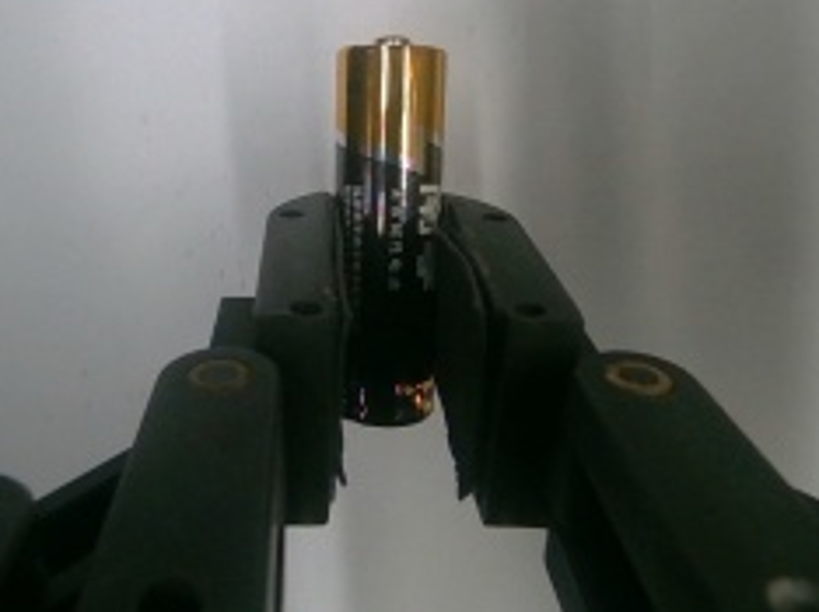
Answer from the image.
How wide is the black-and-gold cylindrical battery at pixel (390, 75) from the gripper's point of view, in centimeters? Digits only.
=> 1.2
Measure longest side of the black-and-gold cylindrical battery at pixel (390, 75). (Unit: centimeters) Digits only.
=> 5.2
